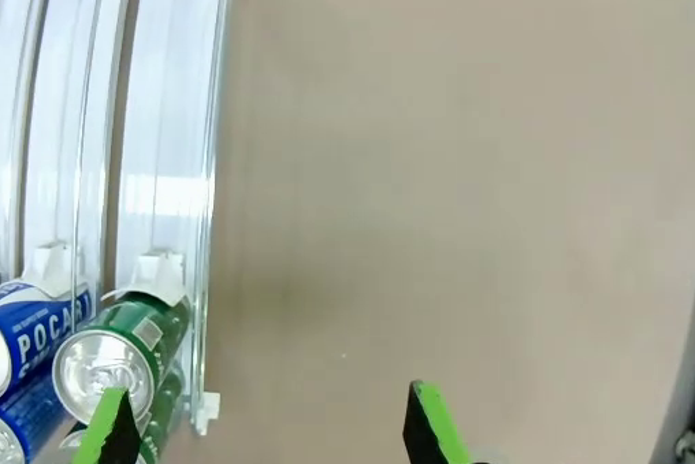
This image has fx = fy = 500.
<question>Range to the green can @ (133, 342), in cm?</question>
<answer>22.2 cm</answer>
